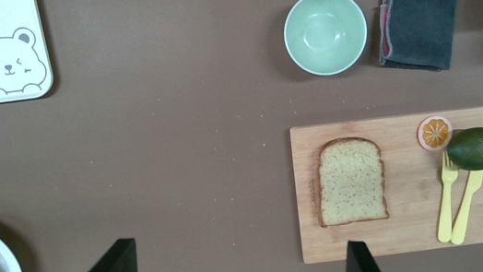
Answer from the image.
how far ahead along the gripper direction is the green bowl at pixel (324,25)
A rough figure will do. Answer: 41cm
Which horizontal and vertical shift centers the end effector on the green bowl? A rough figure will do. Answer: 10cm right; 16cm up
